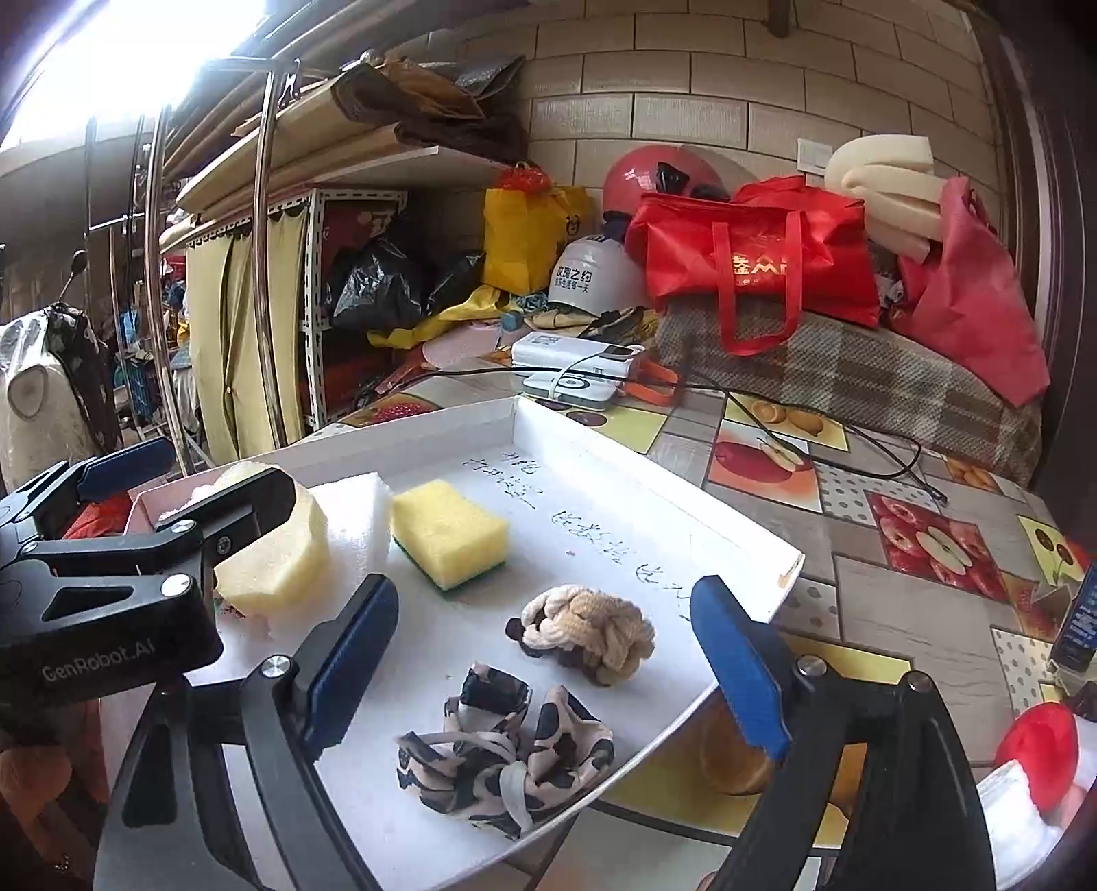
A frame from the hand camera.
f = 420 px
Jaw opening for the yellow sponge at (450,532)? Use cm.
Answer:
4.4 centimetres
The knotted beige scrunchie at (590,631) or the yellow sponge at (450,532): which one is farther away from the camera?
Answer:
The yellow sponge
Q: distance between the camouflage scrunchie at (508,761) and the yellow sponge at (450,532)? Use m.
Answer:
0.117 metres
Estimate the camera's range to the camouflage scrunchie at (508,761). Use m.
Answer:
0.099 metres
